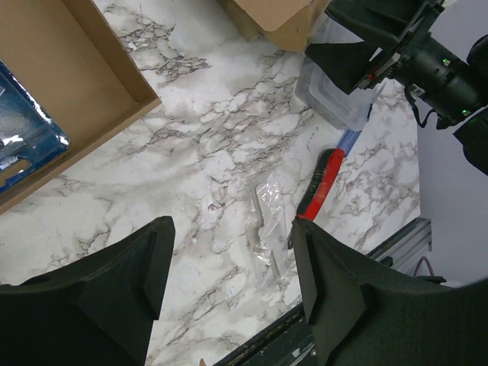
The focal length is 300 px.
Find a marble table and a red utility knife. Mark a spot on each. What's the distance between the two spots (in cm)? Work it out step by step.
Marble table: at (213, 137), depth ~ 36.9 cm
Red utility knife: at (319, 187), depth ~ 47.2 cm
Gap in the image plane ~ 16.6 cm
Depth gap = 47.2 - 36.9 = 10.3 cm
Total distance = sqrt(gap in the image plane**2 + depth gap**2) = sqrt(16.6**2 + 10.3**2) = 19.5 cm
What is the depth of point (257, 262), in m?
0.43
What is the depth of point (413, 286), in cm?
6.6
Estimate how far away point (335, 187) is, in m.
0.53
